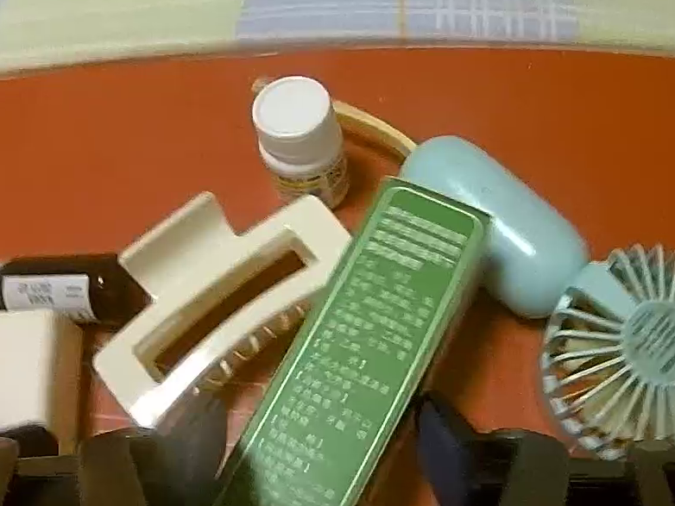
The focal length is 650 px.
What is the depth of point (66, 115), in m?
0.264
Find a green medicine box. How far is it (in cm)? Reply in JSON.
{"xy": [296, 473], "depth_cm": 12.4}
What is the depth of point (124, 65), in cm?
27.2
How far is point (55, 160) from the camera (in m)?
0.255
